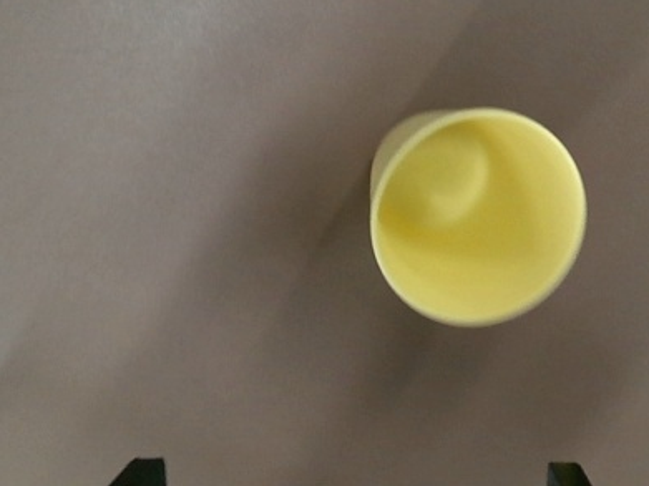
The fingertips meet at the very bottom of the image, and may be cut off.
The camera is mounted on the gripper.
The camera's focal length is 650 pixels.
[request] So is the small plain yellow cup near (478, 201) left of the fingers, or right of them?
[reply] right
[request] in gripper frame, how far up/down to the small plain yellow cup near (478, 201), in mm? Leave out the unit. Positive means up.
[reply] 63
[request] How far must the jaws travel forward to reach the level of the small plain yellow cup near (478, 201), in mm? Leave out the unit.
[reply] 144
